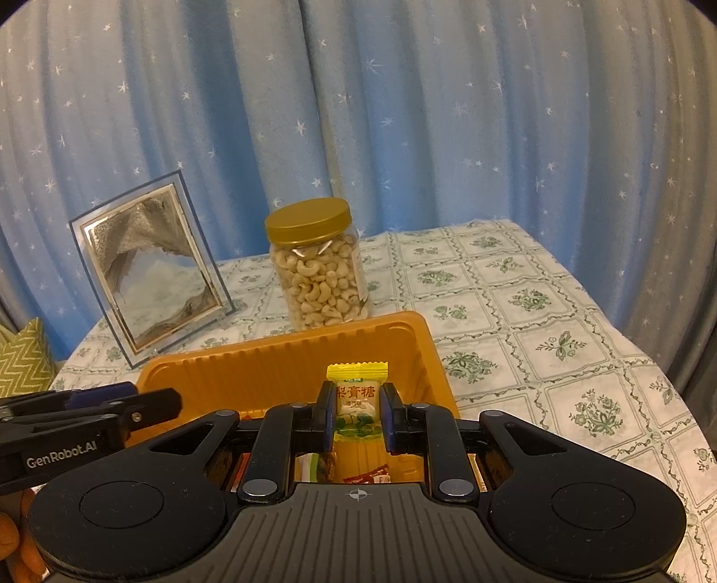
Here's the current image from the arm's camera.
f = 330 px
1. Given the surface at column 285, row 115 and the orange tray at column 286, row 358, return the one farther from the camera. Return JSON.
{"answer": "surface at column 285, row 115"}
2. Okay, the yellow candy at column 357, row 403 versus the surface at column 433, row 415: which one's closer to the camera? Return JSON.
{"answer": "surface at column 433, row 415"}
3. Depth check: is the surface at column 194, row 342 in front of the surface at column 289, row 427 from the camera's point of view? Return JSON.
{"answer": false}
4. What is the Euclidean distance between the surface at column 316, row 266 and the orange tray at column 286, row 358 in inches? Return JSON.
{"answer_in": 4.1}
